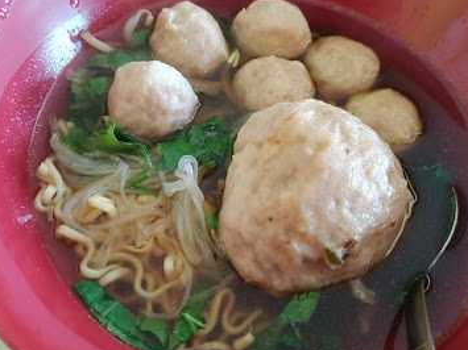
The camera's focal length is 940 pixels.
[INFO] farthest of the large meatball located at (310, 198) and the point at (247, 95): the point at (247, 95)
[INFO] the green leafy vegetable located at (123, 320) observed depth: 34.3 centimeters
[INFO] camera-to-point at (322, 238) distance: 32.4 centimeters
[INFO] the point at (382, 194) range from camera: 33.6 centimeters
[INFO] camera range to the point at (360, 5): 41.7 centimeters
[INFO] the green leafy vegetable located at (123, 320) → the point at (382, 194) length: 10.5 centimeters
